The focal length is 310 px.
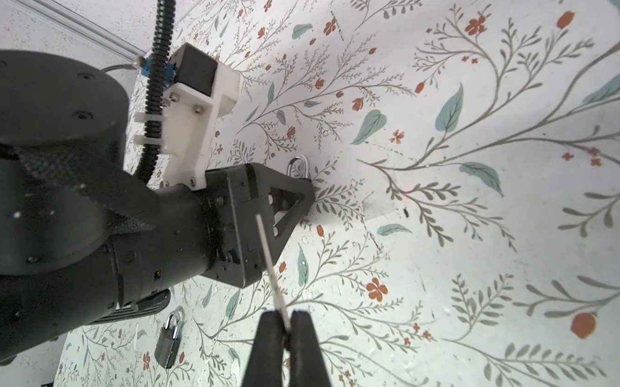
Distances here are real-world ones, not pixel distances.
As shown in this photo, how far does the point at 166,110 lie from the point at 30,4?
0.751 m

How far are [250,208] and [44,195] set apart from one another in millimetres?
107

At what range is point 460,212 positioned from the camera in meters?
0.197

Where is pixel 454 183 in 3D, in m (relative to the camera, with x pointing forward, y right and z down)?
(0.202, 0.089, -0.008)

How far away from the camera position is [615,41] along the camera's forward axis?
0.539 feet

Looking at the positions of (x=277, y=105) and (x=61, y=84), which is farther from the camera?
(x=277, y=105)

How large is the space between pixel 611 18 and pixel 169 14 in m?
0.235

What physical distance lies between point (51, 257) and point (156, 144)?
92 mm

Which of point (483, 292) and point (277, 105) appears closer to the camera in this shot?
point (483, 292)

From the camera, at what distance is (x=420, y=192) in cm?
21.5

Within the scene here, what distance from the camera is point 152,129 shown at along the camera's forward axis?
0.183 metres

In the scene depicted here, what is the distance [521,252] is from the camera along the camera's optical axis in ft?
0.575

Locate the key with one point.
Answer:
[271, 267]

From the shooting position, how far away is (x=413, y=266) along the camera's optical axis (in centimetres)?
21.0

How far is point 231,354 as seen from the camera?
300 millimetres

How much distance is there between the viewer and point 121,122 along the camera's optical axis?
0.336ft

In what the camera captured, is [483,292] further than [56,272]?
Yes

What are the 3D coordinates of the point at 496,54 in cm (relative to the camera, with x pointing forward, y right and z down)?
(19.9, 11.9, -8.5)
